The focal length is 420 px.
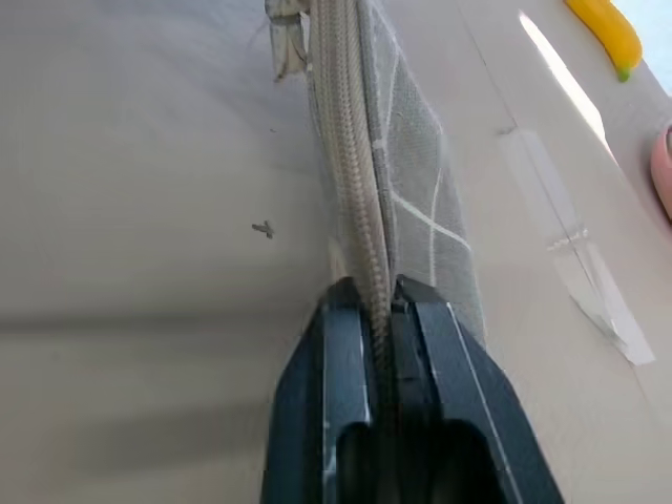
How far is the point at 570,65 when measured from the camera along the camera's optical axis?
0.425 m

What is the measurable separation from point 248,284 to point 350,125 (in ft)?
0.275

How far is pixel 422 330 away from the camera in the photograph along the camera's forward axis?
0.224ft

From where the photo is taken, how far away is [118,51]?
0.167 meters

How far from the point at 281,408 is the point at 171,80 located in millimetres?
158

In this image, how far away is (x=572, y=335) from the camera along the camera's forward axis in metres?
0.226

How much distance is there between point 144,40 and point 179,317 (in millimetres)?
125

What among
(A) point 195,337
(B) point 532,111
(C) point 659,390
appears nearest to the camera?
(A) point 195,337

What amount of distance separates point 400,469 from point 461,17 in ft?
1.277

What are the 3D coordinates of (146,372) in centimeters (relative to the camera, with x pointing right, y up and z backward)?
(-5.3, -3.5, -11.8)

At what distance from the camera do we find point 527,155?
0.969 ft

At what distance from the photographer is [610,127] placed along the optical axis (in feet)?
1.305

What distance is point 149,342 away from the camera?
0.122 metres

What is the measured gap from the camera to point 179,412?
11.7 centimetres

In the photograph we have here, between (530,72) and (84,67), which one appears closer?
(84,67)

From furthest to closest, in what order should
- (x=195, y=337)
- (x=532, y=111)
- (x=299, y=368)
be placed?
1. (x=532, y=111)
2. (x=195, y=337)
3. (x=299, y=368)

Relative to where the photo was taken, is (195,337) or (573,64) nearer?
(195,337)

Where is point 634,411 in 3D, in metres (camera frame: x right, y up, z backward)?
(0.165, -0.087, -0.221)

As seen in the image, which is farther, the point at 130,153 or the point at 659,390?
the point at 659,390

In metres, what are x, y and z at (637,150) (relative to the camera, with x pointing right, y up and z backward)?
(0.304, 0.100, -0.403)

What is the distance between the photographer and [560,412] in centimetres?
19.3

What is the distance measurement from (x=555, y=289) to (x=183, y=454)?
216mm

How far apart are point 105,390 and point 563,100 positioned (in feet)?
1.377
